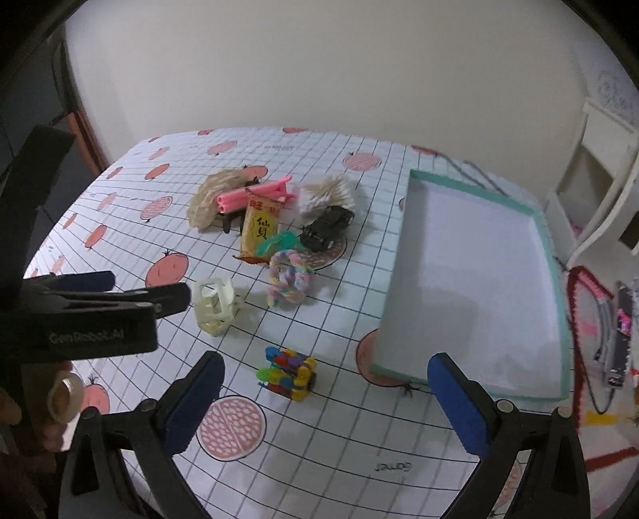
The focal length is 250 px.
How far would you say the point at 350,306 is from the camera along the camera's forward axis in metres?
0.247

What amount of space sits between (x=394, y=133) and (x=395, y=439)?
54.1 centimetres

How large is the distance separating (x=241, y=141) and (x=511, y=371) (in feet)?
2.106

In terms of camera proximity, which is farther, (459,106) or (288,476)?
(459,106)

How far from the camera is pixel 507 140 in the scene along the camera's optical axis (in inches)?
14.20

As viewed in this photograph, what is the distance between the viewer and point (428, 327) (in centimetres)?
22.8

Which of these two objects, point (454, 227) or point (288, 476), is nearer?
point (288, 476)

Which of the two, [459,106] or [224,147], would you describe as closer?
[459,106]

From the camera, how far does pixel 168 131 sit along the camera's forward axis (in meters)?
0.634

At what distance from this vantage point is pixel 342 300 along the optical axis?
252 mm

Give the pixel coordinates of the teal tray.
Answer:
(553, 256)

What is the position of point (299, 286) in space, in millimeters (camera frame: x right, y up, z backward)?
(-24, -5, -237)

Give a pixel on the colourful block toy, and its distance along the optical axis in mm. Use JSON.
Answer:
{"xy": [289, 373], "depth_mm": 187}

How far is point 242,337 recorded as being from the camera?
23.4 cm

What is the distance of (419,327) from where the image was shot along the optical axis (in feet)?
0.750

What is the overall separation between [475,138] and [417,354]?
0.498 m

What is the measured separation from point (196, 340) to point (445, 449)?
270 millimetres

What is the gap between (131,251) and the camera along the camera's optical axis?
1.023 ft

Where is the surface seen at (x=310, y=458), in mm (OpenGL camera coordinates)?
(-11, -151, -171)
